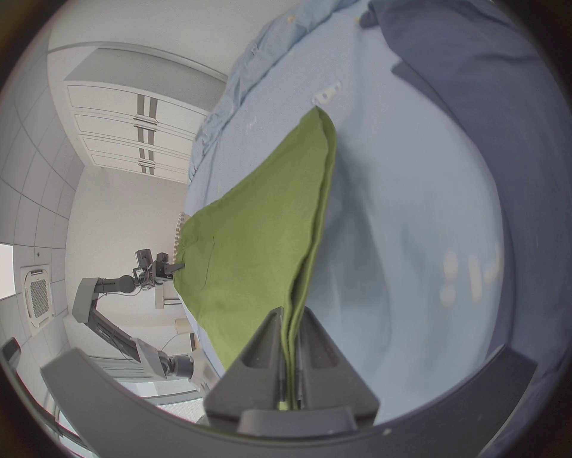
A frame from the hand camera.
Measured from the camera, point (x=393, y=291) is 4 in away.
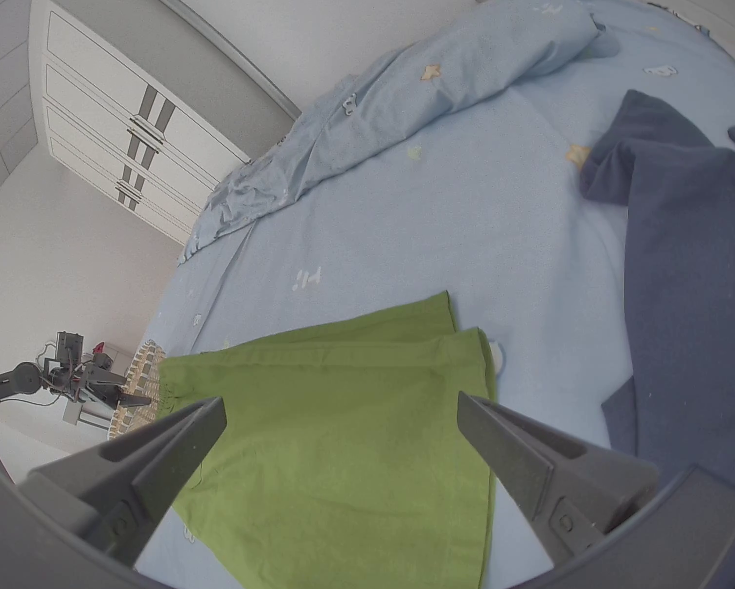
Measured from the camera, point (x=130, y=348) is 96 in away.
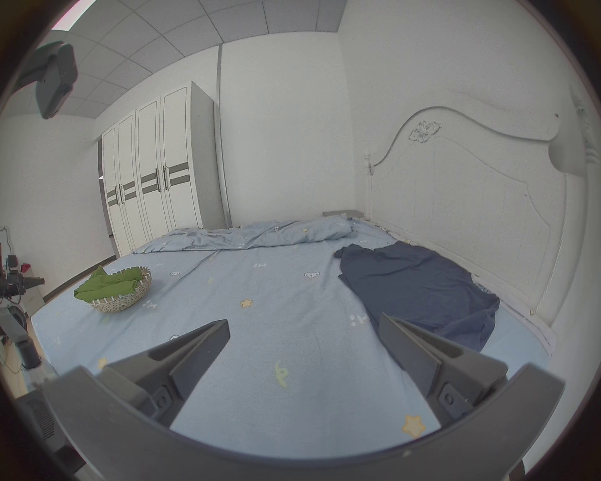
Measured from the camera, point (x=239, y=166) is 68 in away.
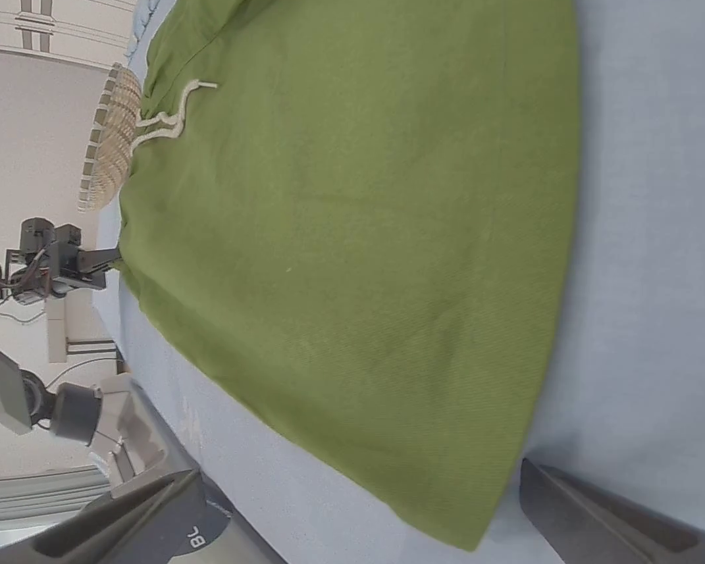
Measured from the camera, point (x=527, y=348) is 3 in away.
